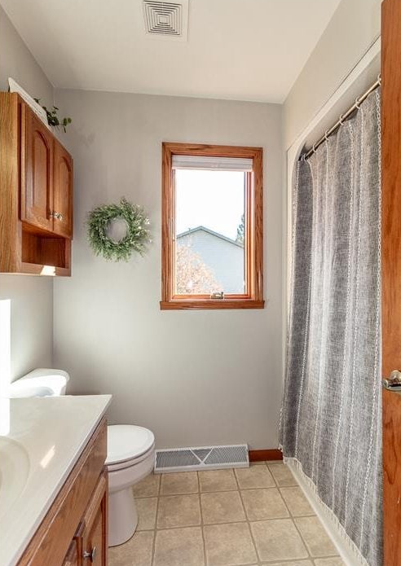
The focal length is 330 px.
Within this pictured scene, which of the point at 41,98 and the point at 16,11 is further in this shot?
the point at 41,98

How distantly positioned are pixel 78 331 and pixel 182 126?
1528 millimetres

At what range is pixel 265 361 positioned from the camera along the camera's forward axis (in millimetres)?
2275

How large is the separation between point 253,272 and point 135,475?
141 cm

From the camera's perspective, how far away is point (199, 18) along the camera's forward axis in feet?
5.18

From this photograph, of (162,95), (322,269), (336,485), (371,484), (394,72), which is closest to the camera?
(394,72)

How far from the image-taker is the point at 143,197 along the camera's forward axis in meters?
2.19

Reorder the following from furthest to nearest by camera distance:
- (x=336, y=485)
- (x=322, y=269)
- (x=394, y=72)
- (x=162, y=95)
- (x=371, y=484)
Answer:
(x=162, y=95) > (x=322, y=269) > (x=336, y=485) > (x=371, y=484) > (x=394, y=72)

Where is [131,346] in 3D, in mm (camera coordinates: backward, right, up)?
(-2176, -457, -423)

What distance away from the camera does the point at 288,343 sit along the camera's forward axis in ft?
6.61

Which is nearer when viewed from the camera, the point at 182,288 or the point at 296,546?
the point at 296,546

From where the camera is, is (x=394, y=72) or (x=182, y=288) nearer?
(x=394, y=72)

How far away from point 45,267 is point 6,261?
12.1 inches

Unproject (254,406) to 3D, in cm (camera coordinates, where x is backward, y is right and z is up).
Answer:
(-227, 38, -86)

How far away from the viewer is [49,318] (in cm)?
207

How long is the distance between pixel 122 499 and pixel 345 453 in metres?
1.08

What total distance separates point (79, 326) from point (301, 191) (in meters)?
1.63

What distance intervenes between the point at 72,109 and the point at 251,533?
2.66m

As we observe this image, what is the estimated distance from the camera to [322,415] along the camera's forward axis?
1591 millimetres

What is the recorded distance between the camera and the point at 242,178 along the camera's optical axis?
2.36 meters

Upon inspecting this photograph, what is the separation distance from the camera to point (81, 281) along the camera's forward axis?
215 cm

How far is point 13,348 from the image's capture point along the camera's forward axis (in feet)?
5.36

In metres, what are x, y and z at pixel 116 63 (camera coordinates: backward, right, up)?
(-1.90, -0.48, 1.26)
